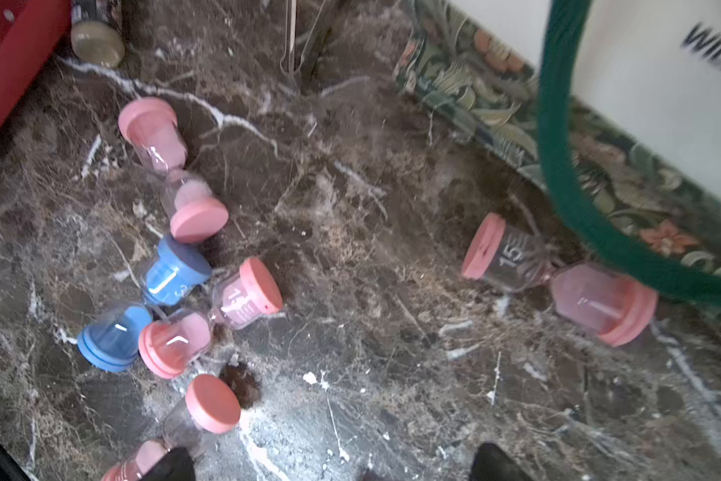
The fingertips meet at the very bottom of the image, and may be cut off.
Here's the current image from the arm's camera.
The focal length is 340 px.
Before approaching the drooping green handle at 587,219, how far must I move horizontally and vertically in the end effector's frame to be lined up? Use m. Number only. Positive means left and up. (-0.118, 0.035)
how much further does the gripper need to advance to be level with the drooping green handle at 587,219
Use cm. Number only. 9.2
